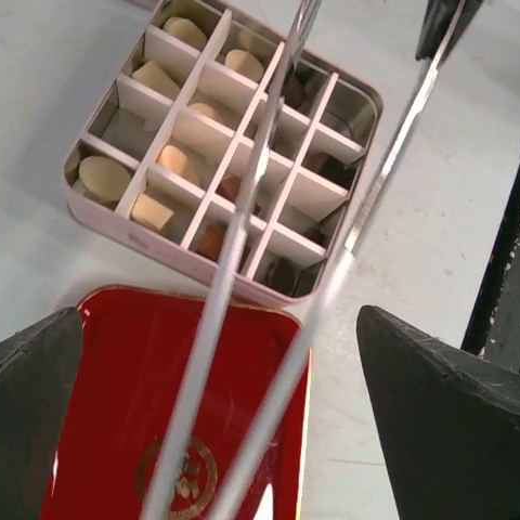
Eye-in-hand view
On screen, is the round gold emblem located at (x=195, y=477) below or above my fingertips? below
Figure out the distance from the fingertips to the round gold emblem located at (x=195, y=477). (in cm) 21.0 centimeters
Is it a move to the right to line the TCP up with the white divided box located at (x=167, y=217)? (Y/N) N
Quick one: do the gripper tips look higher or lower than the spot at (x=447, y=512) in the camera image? higher
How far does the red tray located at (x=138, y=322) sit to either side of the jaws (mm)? left: 59 millimeters
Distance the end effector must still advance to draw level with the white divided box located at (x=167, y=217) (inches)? 5.7 inches
